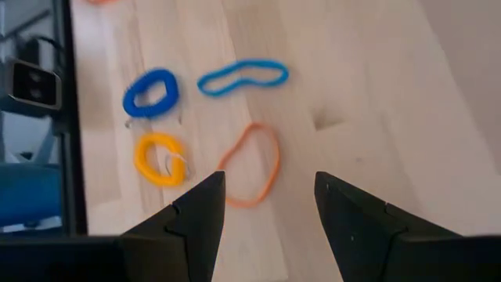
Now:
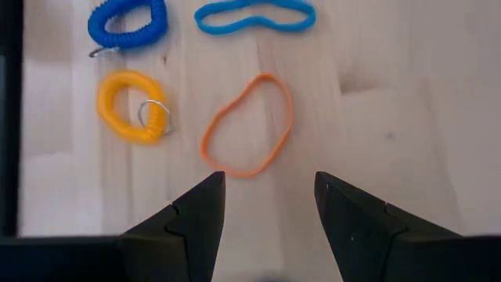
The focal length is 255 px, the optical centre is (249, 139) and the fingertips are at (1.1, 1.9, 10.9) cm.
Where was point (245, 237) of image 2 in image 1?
[253, 255]
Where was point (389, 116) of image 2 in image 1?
[356, 143]
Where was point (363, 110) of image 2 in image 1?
[335, 141]
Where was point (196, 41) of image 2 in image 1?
[201, 103]
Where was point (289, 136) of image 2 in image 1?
[280, 170]
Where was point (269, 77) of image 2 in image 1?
[258, 125]
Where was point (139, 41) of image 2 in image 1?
[159, 110]
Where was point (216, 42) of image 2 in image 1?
[216, 102]
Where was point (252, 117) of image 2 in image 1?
[249, 158]
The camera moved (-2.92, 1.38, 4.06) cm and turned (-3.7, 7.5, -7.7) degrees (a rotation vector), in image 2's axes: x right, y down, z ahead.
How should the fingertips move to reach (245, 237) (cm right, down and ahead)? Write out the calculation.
In image 1: (253, 255)
Lens distortion: small
With the camera's turn undone = (253, 255) rotated by (3.7, -7.5, 7.7) degrees = (206, 234)
Disparity in x = 206 − 245 = -39 px
Pixels from centre = 206 − 249 = -43 px
Depth = (focal length × move right − pixels from centre × move ahead) ÷ disparity = (255 × (-2.92) − (-43) × 4.06) ÷ (-39) = (-744.6 − (-174.58)) ÷ (-39) = -570.02 ÷ (-39) = 14.6 cm
Right of the camera = (x − centre x) × depth ÷ focal length = (245 − 249) × 14.6 ÷ 255 = -0.2 cm
Down from the camera = (y − centre y) × depth ÷ focal length = (237 − 139) × 14.6 ÷ 255 = 5.6 cm
From the fingertips = (right, down, depth) − fingertips = (-0.2, 5.6, 14.6) − (1.1, 1.9, 10.9) = (-1.3, 3.7, 3.7) cm
Is that point where the fingertips would close? no
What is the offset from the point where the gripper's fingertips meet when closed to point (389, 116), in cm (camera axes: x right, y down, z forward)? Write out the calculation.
In image 1: (356, 143)
Lens distortion: small
With the camera's turn undone = (356, 143) rotated by (3.7, -7.5, 7.7) degrees = (318, 138)
Disparity in x = 318 − 389 = -71 px
Pixels from centre = 318 − 249 = 69 px
Depth = (focal length × move right − pixels from centre × move ahead) ÷ disparity = (255 × (-2.92) − 69 × 4.06) ÷ (-71) = (-744.6 − 280.14) ÷ (-71) = -1024.74 ÷ (-71) = 14.4 cm
Right of the camera = (x − centre x) × depth ÷ focal length = (389 − 249) × 14.4 ÷ 255 = 7.9 cm
Down from the camera = (y − centre y) × depth ÷ focal length = (116 − 139) × 14.4 ÷ 255 = -1.3 cm
From the fingertips = (right, down, depth) − fingertips = (7.9, -1.3, 14.4) − (1.1, 1.9, 10.9) = (6.8, -3.2, 3.5) cm
Is that point where the fingertips would close? no
